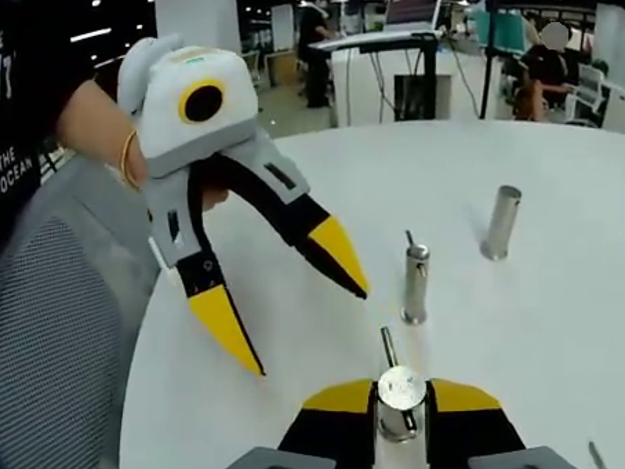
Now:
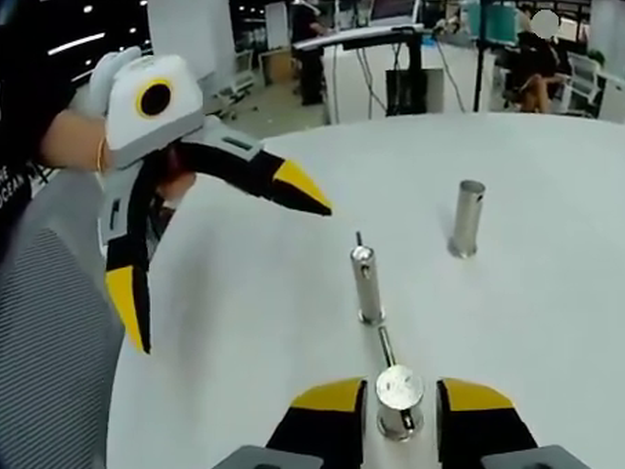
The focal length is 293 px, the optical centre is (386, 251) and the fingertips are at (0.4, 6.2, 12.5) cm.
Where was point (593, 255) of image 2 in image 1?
[611, 261]
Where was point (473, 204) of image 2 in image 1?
[510, 209]
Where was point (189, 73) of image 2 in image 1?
[245, 76]
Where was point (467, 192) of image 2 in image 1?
[505, 197]
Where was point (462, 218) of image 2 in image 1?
[498, 222]
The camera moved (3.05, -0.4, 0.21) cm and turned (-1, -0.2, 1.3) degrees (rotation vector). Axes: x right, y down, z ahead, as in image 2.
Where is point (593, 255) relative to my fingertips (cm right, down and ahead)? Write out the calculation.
Match in image 1: (611, 261)
Lens distortion: too large to triangulate
Estimated depth ≈ 23.7 cm
Right of the camera ≈ 20.4 cm
Down from the camera ≈ 0.4 cm
Offset = (right, down, depth) − fingertips = (20.4, 0.4, 23.7) − (0.4, 6.2, 12.5) = (20.0, -5.8, 11.2) cm
Would closing now pinch that exact spot? no
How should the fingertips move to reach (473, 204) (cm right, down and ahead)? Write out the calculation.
Match in image 1: (510, 209)
Lens distortion: too large to triangulate
Estimated depth ≈ 20.9 cm
Right of the camera ≈ 6.4 cm
Down from the camera ≈ -3.5 cm
Offset = (right, down, depth) − fingertips = (6.4, -3.5, 20.9) − (0.4, 6.2, 12.5) = (6.0, -9.7, 8.4) cm
Would closing now pinch that exact spot? no
